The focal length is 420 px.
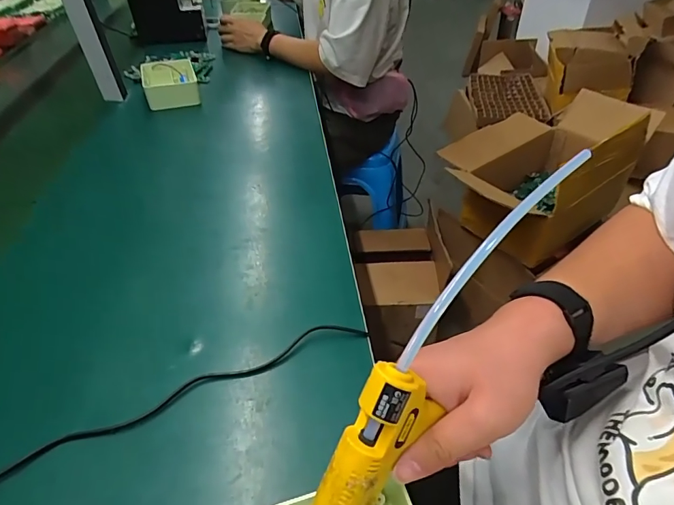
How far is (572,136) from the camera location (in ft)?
3.665

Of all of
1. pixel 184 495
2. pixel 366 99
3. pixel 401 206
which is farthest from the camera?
pixel 401 206

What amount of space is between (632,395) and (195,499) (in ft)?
1.162

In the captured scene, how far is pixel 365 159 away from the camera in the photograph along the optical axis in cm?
126.0

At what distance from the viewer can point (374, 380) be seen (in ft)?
0.836

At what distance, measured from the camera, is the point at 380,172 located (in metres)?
1.304

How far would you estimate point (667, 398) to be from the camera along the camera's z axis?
302mm

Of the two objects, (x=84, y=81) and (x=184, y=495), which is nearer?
(x=184, y=495)

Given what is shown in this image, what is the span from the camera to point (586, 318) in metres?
0.319

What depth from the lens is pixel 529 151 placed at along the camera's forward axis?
3.658 ft

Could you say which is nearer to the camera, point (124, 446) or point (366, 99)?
point (124, 446)

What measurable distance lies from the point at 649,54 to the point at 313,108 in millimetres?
1322

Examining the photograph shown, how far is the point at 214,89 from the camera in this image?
0.951 meters

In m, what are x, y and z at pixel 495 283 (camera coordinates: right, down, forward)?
(0.399, 0.078, 1.055)

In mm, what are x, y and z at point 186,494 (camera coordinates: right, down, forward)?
(-117, 188, 326)

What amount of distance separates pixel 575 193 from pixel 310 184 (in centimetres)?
56.9

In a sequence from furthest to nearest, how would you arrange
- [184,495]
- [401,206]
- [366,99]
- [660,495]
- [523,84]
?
[523,84] > [401,206] > [366,99] > [184,495] > [660,495]

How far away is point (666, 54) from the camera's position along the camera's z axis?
1.418m

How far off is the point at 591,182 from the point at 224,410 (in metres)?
0.868

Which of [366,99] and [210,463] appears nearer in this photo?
[210,463]

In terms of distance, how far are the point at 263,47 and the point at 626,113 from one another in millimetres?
955

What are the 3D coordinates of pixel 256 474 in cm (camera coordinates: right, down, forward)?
(-6.5, 17.9, 33.8)

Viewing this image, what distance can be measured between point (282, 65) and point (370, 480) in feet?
3.382
